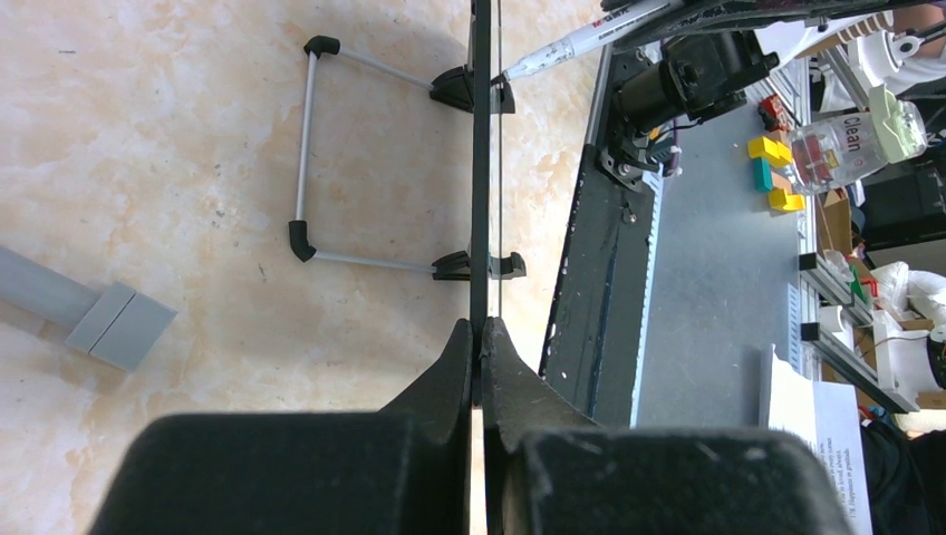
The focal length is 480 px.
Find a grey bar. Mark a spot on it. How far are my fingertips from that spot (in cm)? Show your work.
Where the fingertips would meet: at (481, 330), depth ≈ 14.9 cm
Grey bar: at (37, 290), depth ≈ 20.6 cm
Forward = object depth - fingertip depth = 20.6 - 14.9 = 5.7 cm
Right of the fingertips ≈ -19.1 cm
Down from the fingertips ≈ -1.0 cm
Distance = √(forward² + right² + down²) = √(5.7² + (-19.1)² + (-1.0)²) = 20.0 cm
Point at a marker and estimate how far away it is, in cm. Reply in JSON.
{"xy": [609, 28], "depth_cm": 18.9}
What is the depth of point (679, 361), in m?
0.530
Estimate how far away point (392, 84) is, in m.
0.365
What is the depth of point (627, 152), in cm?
52.1
